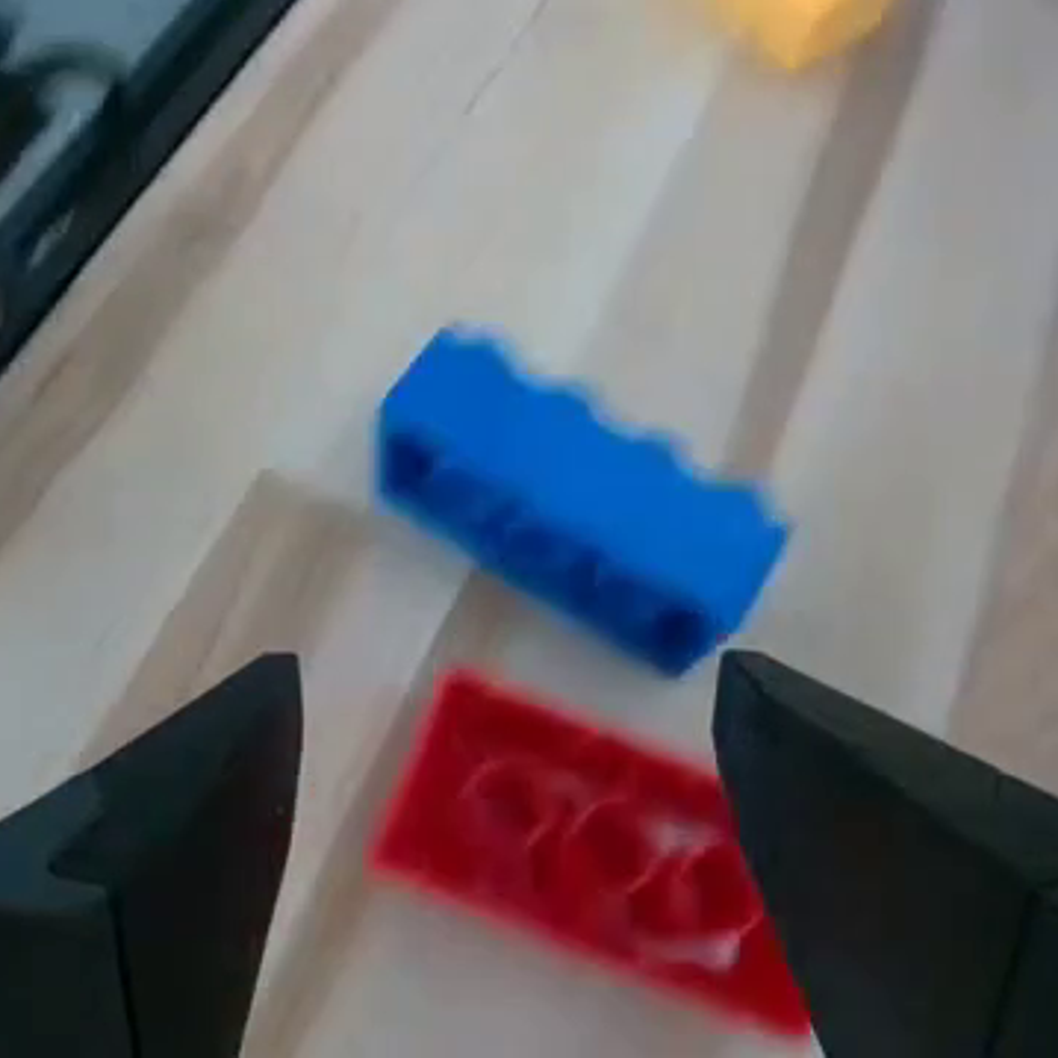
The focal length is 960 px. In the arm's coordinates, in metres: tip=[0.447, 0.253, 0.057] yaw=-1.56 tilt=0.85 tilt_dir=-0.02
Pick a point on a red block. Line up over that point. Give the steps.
Red block: pixel (587, 862)
Spot straight below the gripper: (485, 761)
Gap right in the image ≈ 0.015 m
Gap up in the image ≈ -0.013 m
Image right, in the arm's axes = (cos(yaw), sin(yaw)) = (cos(-1.56), sin(-1.56)) = (0.011, -1.000)
Image up, in the arm's axes = (-sin(yaw), cos(yaw)) = (1.000, 0.011)
Move = gap right · image right + gap up · image up = 0.015 · (0.011, -1.000) + (-0.013) · (1.000, 0.011) = (-0.013, -0.015) m
New position = tip + move = (0.447, 0.253) + (-0.013, -0.015) = (0.434, 0.238) m
Length of the move = √((-0.013)² + (-0.015)²) = 0.01985 m
Lined up before the move (within 0.02 m)? 0.01985 < 0.02, so yes
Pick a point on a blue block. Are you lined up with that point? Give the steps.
Blue block: pixel (582, 540)
Spot straight below the gripper: (485, 761)
Gap right in the image ≈ 0.014 m
Gap up in the image ≈ 0.032 m
Image right, in the arm's axes = (cos(yaw), sin(yaw)) = (cos(-1.56), sin(-1.56)) = (0.011, -1.000)
Image up, in the arm's axes = (-sin(yaw), cos(yaw)) = (1.000, 0.011)
Move = gap right · image right + gap up · image up = 0.014 · (0.011, -1.000) + 0.032 · (1.000, 0.011) = (0.032, -0.014) m
New position = tip + move = (0.447, 0.253) + (0.032, -0.014) = (0.479, 0.239) m
Length of the move = √(0.032² + (-0.014)²) = 0.035 m
Lined up (within 0.02 m)? 0.035 ≥ 0.02, so no
